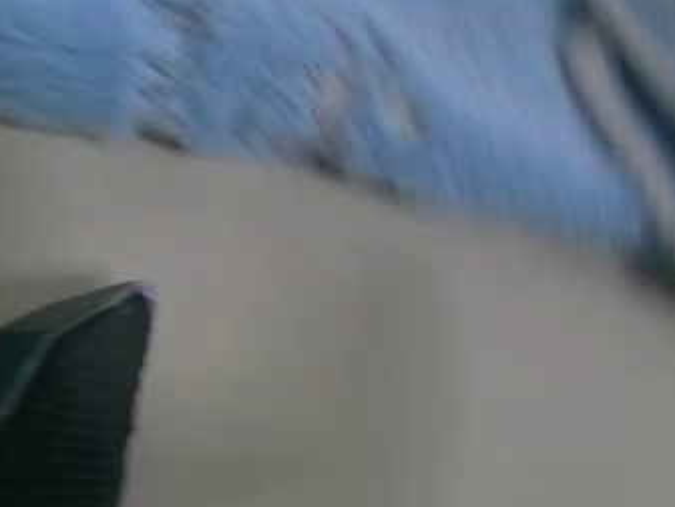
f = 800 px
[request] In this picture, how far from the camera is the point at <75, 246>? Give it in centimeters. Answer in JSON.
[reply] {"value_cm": 10.7}
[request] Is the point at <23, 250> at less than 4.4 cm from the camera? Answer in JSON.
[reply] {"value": false}
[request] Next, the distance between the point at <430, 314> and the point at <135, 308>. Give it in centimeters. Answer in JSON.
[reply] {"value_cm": 6.0}
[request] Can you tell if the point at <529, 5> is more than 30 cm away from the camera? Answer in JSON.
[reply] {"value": false}
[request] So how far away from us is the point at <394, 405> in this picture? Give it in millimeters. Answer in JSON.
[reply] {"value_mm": 125}
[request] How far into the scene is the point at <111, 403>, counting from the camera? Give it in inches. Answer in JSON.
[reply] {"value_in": 3.3}
